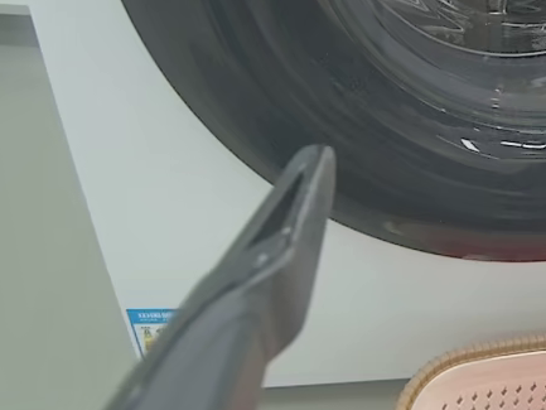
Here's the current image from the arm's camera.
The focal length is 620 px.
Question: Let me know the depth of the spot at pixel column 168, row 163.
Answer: 18.5 inches.

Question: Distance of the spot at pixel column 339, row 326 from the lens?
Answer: 22.3 inches.

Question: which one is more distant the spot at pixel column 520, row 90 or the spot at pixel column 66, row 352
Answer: The spot at pixel column 66, row 352.

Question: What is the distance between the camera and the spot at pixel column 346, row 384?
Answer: 24.9 inches.

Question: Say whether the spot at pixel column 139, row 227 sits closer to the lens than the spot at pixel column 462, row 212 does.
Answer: Nope.

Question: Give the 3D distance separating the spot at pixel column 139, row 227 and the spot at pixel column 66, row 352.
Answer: 8.7 inches.

